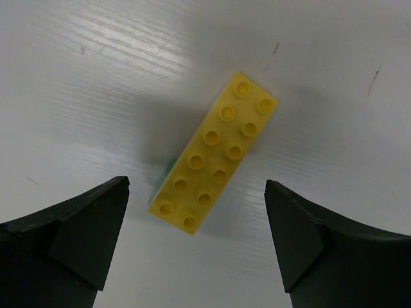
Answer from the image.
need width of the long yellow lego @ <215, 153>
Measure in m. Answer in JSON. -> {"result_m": 0.032}
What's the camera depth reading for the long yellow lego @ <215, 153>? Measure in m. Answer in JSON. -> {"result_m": 0.147}
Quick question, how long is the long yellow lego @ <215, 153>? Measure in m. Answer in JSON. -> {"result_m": 0.096}
